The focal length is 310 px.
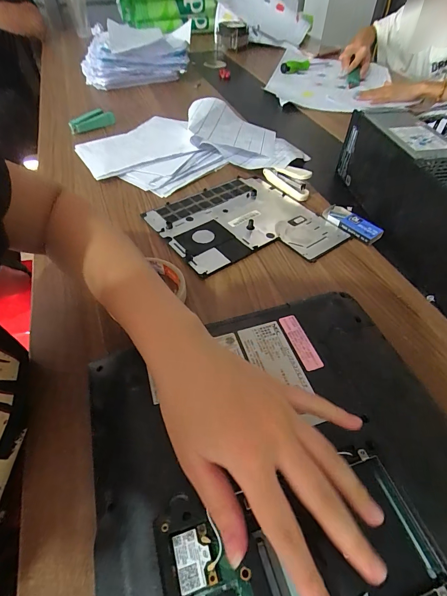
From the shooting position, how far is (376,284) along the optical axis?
37.1cm

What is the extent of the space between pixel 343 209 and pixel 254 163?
18.1 centimetres

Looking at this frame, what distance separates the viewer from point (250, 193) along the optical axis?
1.608 ft

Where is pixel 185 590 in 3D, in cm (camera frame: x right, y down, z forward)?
(-2.2, 16.9, 17.8)

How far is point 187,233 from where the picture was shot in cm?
42.2

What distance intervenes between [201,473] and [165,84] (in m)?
0.980

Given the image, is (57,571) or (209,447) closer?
(209,447)

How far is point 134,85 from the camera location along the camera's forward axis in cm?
84.0

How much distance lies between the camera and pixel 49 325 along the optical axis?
0.334 metres

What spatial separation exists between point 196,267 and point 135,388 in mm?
178

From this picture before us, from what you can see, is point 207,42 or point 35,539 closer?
point 35,539

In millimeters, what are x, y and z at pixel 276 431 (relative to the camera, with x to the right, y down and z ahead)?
(30, 75, 175)

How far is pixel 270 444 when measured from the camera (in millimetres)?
170

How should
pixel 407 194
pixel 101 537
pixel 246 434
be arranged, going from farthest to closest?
pixel 407 194 > pixel 101 537 > pixel 246 434

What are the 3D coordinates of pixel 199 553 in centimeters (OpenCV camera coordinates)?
(-1.5, 15.6, 18.9)

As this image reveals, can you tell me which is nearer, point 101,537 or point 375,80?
point 101,537

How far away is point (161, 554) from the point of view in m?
0.185

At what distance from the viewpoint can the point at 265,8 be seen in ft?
4.064

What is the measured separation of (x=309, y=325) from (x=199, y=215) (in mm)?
247

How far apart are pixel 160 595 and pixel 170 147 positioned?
585 mm

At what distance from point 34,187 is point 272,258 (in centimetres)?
27.1

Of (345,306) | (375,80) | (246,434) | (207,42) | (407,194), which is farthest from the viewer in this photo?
(207,42)

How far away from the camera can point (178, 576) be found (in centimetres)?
18.3
